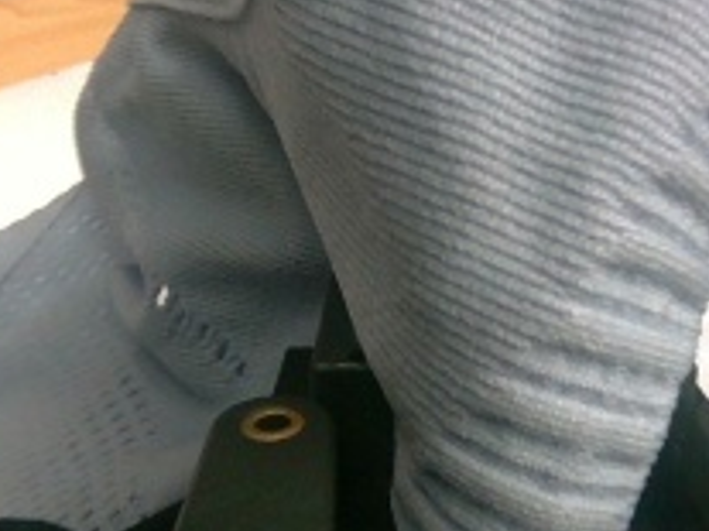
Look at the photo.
Depth of the spot at (505, 402) from the viewer? (in centimetres) Format: JSON
Answer:
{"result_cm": 6}
In this picture, how far from the camera is the spot at (669, 378)? (in centimetres) Format: JSON
Answer:
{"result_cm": 7}
How far is the spot at (707, 371) away from the spot at (686, 183)? (in centimetres) Format: JSON
Answer:
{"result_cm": 38}
